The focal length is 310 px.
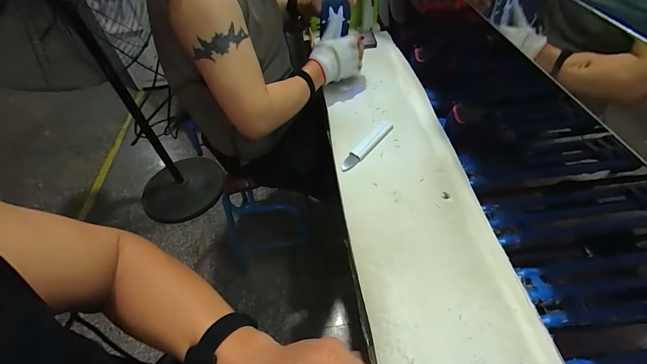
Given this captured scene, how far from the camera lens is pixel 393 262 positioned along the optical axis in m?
0.491

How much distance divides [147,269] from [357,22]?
0.964 m

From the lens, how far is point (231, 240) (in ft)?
4.437

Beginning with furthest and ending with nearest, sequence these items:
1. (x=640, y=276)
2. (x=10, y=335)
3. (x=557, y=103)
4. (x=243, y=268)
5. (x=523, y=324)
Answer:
1. (x=243, y=268)
2. (x=557, y=103)
3. (x=640, y=276)
4. (x=523, y=324)
5. (x=10, y=335)

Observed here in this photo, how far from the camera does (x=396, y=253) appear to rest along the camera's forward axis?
502 millimetres

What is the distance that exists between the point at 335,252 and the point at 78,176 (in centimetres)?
154.4

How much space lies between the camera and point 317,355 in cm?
25.3

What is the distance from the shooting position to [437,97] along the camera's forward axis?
85.8cm

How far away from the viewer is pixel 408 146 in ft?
2.168

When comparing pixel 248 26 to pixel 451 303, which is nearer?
pixel 451 303

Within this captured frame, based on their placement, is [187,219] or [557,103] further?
[187,219]

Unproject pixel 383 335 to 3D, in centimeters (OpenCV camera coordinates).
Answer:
(8.2, 21.0, 42.8)

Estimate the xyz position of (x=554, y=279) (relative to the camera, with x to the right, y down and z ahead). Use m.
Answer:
(0.384, 0.162, 0.525)

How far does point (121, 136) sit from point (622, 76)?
84.60 inches

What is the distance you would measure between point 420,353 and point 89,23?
1.290 m

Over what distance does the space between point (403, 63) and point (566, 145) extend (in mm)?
432

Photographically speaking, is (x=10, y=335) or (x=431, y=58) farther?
(x=431, y=58)

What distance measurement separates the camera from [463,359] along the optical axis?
0.402m

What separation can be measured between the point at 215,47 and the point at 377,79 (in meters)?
0.449

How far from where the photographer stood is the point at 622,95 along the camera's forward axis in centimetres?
71.7

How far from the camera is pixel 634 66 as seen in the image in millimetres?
662

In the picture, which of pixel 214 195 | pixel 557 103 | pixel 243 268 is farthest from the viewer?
pixel 214 195

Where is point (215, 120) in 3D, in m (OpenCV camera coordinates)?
(-0.248, -0.141, 0.719)
